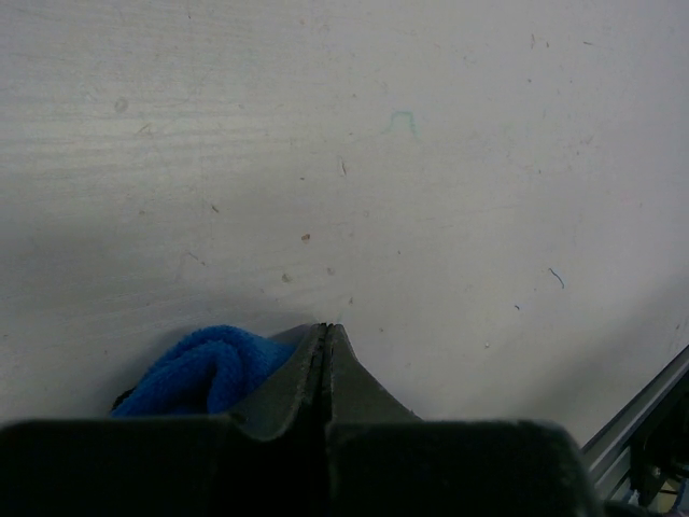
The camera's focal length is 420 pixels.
What's the camera depth reading for pixel (458, 317)? Tell me briefly. Answer: 200 mm.
I want to know how far pixel (178, 129) is from pixel (51, 23). Answer in a sentence. Answer: I get 35 mm.
What's the extra depth of pixel (518, 162) beyond pixel (178, 129)? Answer in a sentence. Answer: The gap is 102 mm.
Which is further off, pixel (278, 335) or pixel (145, 310)? Answer in a sentence. Answer: Pixel (278, 335) is further away.
From where the camera is, is pixel (51, 23) the more distant one compared to pixel (567, 275)? Answer: No
How distant is pixel (567, 275) from pixel (145, 310)? Tell me briefly. Answer: Roughly 244 mm.
